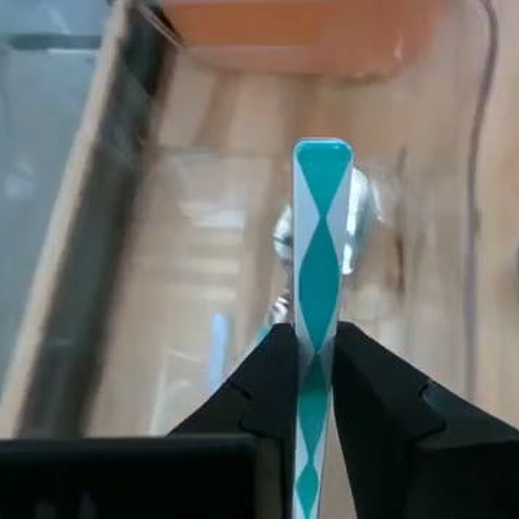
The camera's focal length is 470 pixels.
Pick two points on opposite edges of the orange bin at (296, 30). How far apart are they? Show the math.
True size ≈ 13.4 cm
Edge pixels: (180, 38), (428, 38)
Size in the image = 428 - 180 = 248 px
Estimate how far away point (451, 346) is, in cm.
21.0
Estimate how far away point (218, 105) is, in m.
0.267
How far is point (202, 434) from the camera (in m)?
0.058
